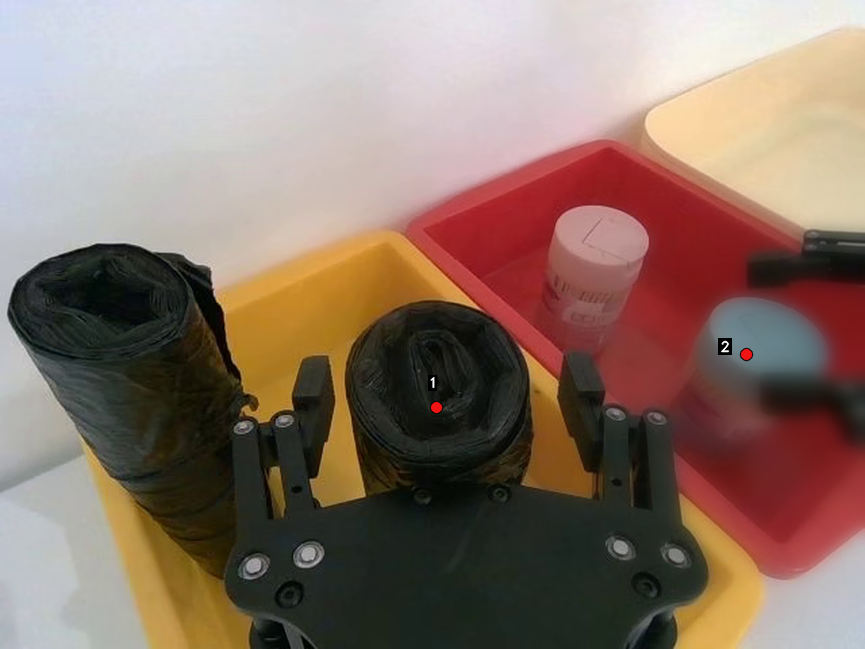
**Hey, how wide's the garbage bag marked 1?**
4.8 cm.

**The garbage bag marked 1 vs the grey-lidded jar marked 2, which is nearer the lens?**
The garbage bag.

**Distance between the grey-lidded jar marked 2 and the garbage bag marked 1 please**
16.9 cm.

